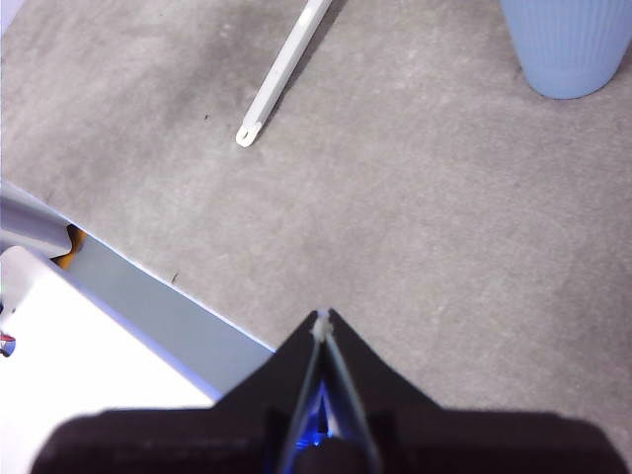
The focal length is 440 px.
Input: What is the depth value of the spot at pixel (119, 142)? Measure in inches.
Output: 19 in
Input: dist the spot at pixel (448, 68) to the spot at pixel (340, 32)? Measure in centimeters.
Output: 11 cm
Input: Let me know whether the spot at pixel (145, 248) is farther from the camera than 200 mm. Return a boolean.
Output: true
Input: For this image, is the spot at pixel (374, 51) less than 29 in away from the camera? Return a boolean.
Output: true
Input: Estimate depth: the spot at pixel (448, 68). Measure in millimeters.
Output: 331 mm
